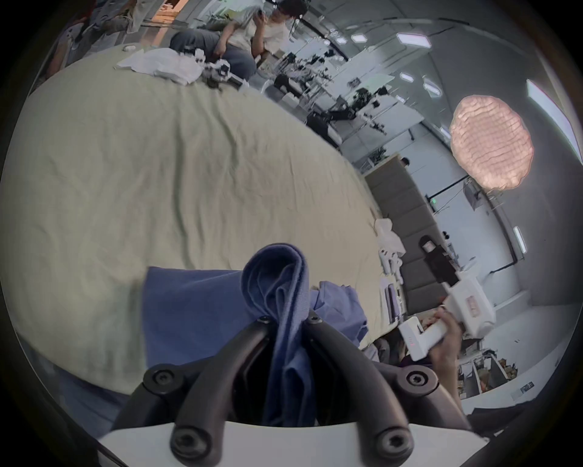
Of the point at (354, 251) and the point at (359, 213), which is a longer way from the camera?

the point at (359, 213)

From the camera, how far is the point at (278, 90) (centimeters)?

289.8 cm.

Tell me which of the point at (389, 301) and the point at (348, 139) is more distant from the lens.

I'd go with the point at (348, 139).

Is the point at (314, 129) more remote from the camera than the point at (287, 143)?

Yes

